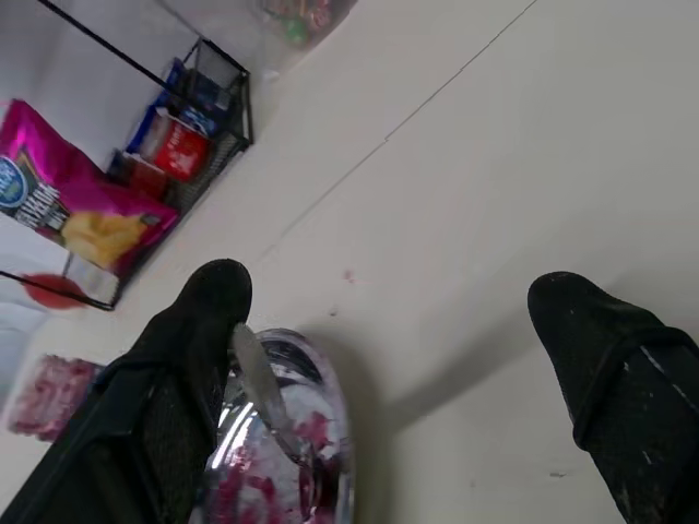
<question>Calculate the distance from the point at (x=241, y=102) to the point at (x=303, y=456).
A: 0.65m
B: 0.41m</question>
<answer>B</answer>
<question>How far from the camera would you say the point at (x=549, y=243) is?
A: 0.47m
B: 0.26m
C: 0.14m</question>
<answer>C</answer>
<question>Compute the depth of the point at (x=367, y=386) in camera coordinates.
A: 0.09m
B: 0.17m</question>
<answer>B</answer>
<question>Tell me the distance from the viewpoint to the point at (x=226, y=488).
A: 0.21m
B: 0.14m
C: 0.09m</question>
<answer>A</answer>
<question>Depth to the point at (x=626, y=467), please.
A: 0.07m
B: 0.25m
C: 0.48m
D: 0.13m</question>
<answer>A</answer>
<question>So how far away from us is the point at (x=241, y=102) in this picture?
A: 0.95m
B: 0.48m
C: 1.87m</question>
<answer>B</answer>
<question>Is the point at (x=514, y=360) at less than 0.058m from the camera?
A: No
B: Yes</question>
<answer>A</answer>
